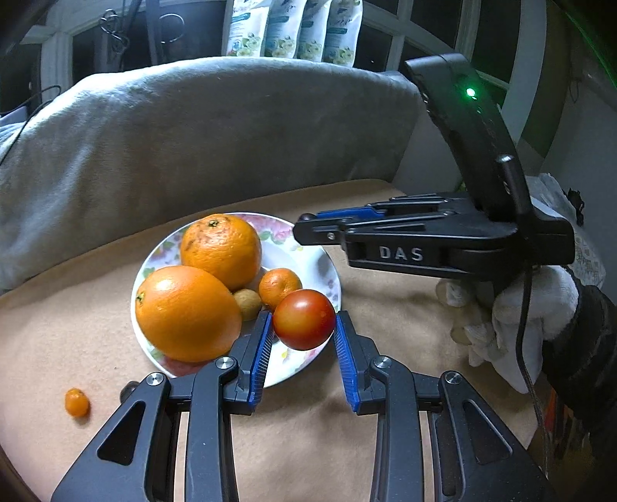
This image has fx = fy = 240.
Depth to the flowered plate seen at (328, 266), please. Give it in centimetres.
I'd estimate 20.8 cm.
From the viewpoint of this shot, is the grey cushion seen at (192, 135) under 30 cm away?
yes
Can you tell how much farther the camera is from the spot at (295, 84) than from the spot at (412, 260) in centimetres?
The spot at (295, 84) sits 11.4 cm further back.
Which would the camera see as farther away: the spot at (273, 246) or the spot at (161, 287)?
My answer is the spot at (273, 246).
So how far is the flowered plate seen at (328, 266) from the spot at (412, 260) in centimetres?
11.9 cm
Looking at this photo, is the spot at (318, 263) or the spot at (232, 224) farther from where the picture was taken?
The spot at (318, 263) is the more distant one.
